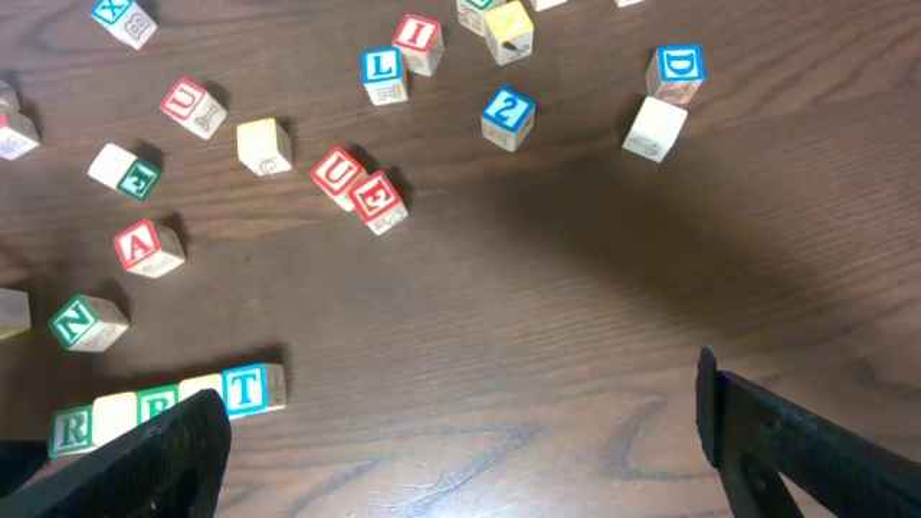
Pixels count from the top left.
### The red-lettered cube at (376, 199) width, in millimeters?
around 29 millimeters

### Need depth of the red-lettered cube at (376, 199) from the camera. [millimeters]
around 330 millimeters

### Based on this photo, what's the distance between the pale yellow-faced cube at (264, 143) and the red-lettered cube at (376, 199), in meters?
around 0.101 meters

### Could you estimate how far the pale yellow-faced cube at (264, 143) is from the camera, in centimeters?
around 35.0 centimeters

